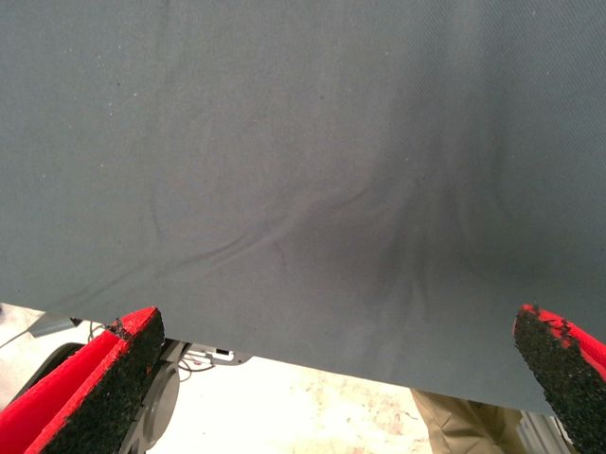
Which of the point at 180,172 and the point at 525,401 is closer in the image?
the point at 180,172

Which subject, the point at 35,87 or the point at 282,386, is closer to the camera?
the point at 35,87

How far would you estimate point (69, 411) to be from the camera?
0.063 m

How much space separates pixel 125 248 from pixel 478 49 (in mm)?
234

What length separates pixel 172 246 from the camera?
0.235 metres

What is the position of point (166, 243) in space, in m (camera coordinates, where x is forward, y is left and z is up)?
(0.234, 0.092, -0.014)

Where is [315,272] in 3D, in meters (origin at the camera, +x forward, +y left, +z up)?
(0.235, -0.005, -0.032)

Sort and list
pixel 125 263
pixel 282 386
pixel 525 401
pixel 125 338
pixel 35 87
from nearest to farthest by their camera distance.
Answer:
pixel 125 338 < pixel 35 87 < pixel 125 263 < pixel 525 401 < pixel 282 386

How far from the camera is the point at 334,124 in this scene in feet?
0.635

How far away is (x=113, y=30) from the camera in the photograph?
0.599 ft

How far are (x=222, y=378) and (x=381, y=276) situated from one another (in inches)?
59.38

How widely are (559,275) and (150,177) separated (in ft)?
0.835

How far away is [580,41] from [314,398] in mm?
1615

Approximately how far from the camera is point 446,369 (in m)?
0.259

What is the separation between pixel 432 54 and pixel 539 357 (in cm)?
14.4

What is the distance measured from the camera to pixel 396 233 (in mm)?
218

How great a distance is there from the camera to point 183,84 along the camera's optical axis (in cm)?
19.1

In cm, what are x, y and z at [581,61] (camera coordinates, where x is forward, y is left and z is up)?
(17.1, -13.0, 7.6)

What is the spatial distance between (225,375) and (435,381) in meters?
1.444

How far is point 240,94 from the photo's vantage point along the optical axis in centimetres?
19.1

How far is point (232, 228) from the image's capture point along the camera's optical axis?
0.226 meters

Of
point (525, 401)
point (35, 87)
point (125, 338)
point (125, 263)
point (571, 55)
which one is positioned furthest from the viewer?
point (525, 401)

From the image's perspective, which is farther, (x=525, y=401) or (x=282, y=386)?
(x=282, y=386)
